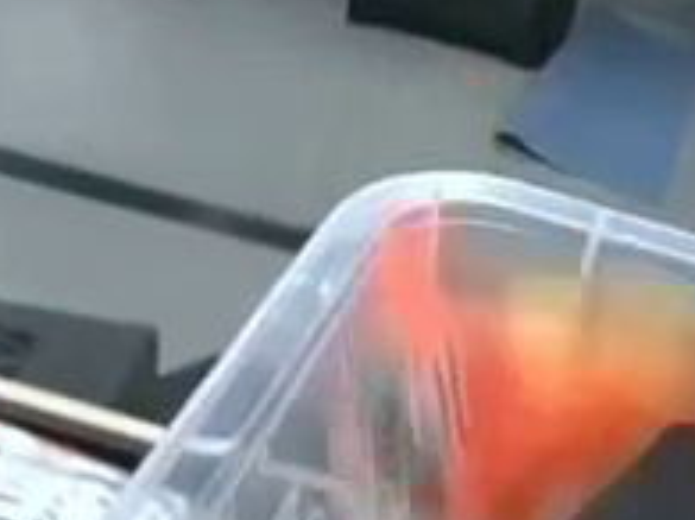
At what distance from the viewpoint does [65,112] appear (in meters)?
2.268

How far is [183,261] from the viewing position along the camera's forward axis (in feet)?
6.345

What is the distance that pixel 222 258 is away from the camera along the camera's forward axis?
195.2 cm

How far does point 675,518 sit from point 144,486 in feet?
0.366

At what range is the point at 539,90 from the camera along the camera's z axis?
8.365 feet

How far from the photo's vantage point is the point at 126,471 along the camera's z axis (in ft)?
1.214

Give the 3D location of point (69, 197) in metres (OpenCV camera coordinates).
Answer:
(-0.426, -0.099, 2.042)

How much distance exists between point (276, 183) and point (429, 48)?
2.396 feet

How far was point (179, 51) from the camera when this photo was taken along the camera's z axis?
2.529 metres

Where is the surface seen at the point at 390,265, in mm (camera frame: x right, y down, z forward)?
(9, 1, 238)

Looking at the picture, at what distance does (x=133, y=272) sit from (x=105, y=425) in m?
1.534

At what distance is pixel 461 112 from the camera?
8.119 ft

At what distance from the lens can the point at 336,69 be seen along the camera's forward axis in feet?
8.365

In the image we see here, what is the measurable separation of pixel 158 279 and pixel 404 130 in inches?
27.46
